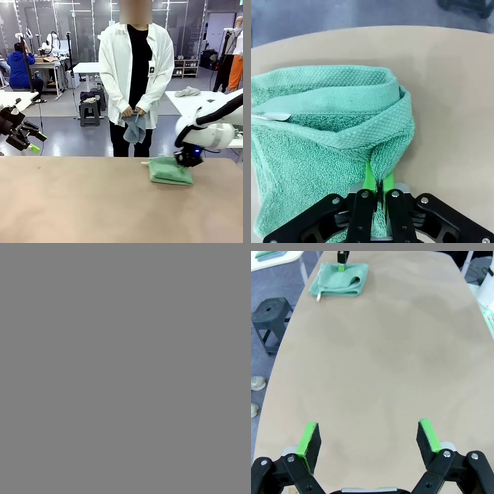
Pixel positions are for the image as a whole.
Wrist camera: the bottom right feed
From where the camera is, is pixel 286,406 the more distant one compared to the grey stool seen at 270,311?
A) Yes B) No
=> B
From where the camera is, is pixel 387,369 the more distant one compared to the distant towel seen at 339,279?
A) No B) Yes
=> A
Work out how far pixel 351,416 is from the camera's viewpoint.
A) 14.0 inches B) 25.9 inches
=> A
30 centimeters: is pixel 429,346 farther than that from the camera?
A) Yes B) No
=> A
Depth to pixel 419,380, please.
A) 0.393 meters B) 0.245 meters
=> A
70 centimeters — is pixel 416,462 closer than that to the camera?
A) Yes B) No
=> A
